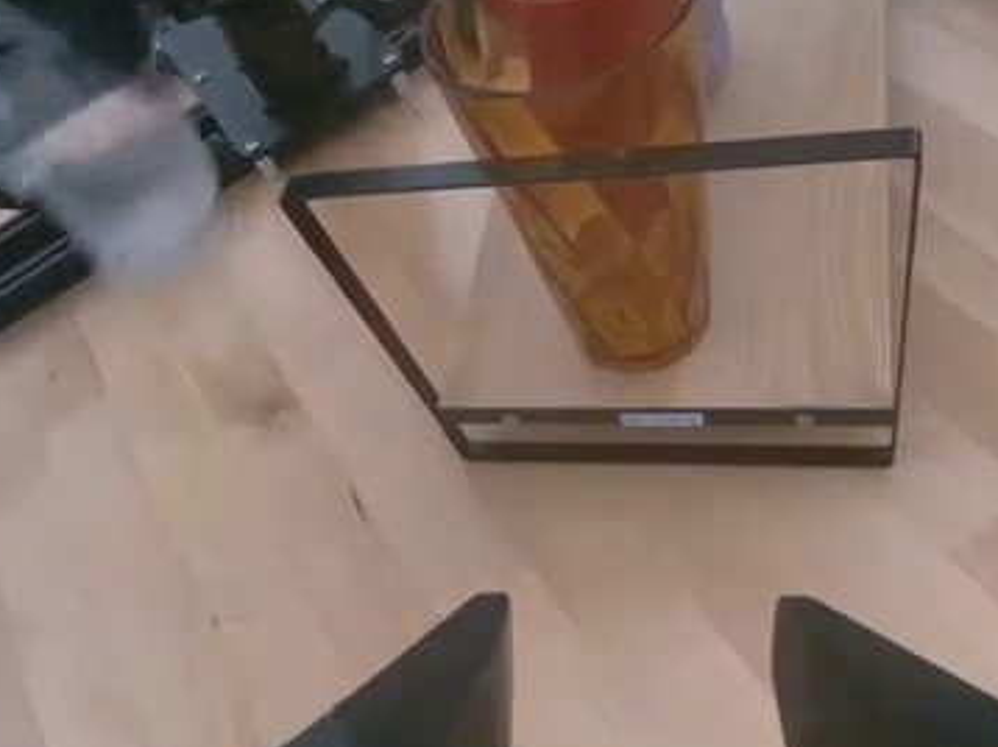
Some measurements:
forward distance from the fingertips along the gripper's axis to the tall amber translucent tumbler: 0.283 m
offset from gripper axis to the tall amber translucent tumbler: 0.016 m left / 0.087 m up
